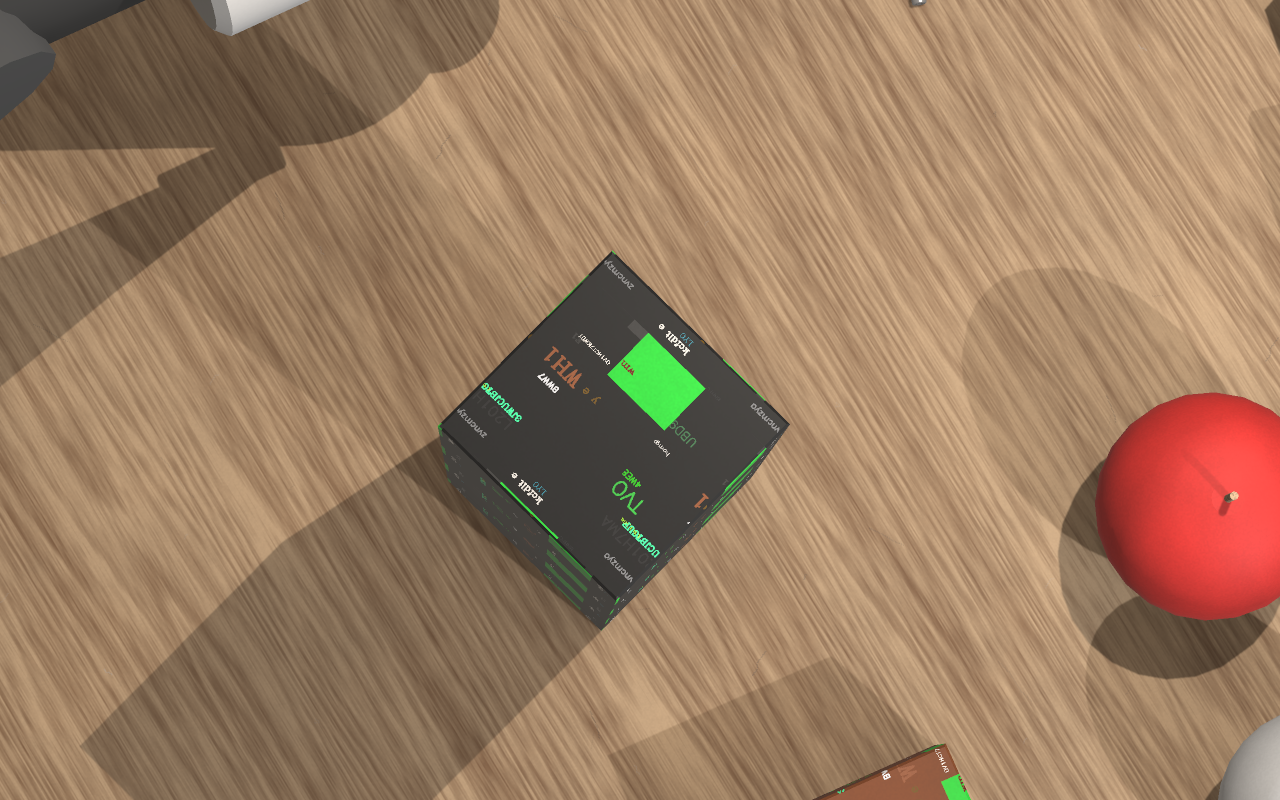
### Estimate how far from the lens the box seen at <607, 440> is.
1.09 m.

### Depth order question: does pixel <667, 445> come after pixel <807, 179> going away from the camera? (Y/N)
N.

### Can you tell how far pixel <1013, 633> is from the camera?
1.27 m.

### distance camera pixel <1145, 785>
1.27 m.

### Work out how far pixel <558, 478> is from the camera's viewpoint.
1.09 m.

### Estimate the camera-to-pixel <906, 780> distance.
1.23 m.

